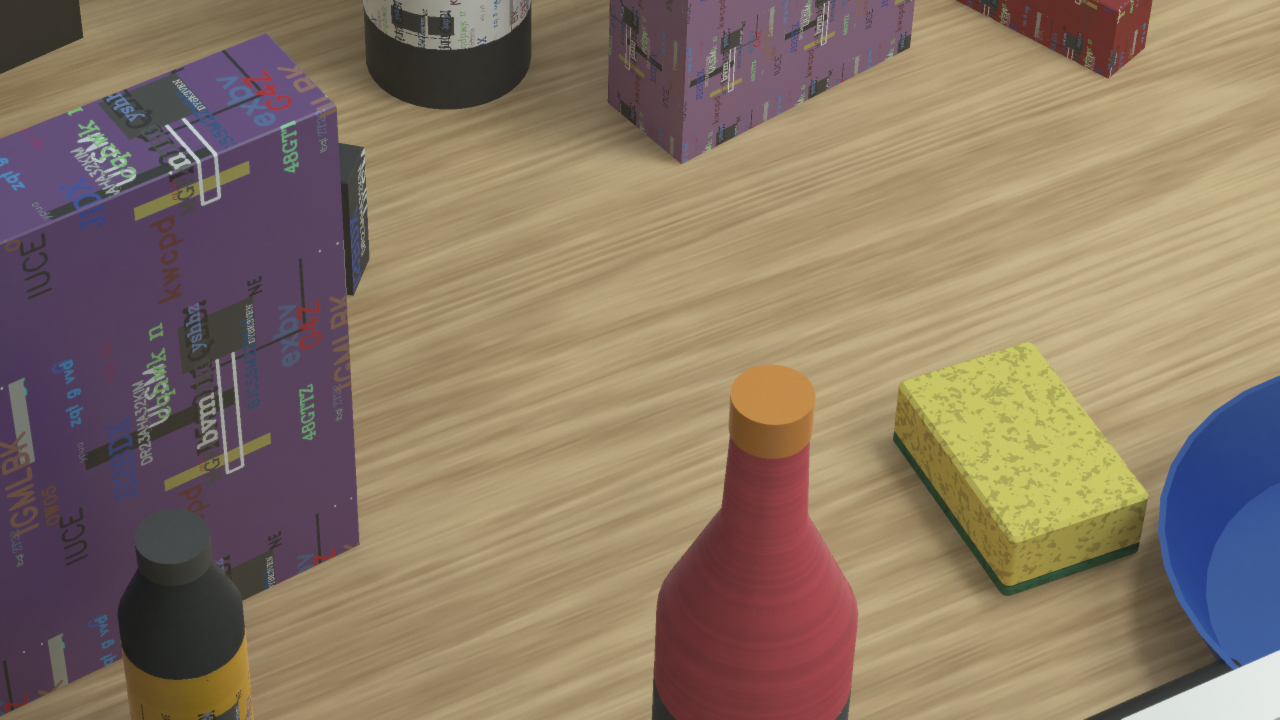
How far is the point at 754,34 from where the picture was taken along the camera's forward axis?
1.695 meters

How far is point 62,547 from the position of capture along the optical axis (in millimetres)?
1406

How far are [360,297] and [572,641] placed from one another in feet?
0.804

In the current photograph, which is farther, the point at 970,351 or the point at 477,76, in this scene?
the point at 477,76

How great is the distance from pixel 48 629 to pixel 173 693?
9.8 cm

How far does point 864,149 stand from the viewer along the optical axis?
173.2 cm

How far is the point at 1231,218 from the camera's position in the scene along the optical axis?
170.0 centimetres

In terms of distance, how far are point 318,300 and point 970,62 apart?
507 mm

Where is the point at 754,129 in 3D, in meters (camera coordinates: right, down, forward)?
(0.060, -0.120, 1.741)

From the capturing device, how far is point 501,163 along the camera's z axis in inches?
67.61

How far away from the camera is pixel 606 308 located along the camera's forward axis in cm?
164.2

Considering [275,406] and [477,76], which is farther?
[477,76]

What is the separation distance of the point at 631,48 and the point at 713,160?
0.072 m

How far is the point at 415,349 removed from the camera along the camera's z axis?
161.8cm

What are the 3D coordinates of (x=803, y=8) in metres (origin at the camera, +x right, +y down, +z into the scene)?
(0.084, -0.180, 1.709)

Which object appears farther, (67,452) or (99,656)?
(99,656)

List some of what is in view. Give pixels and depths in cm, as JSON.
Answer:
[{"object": "bottle", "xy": [182, 627], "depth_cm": 134.1}]

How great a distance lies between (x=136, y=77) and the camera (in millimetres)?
1760
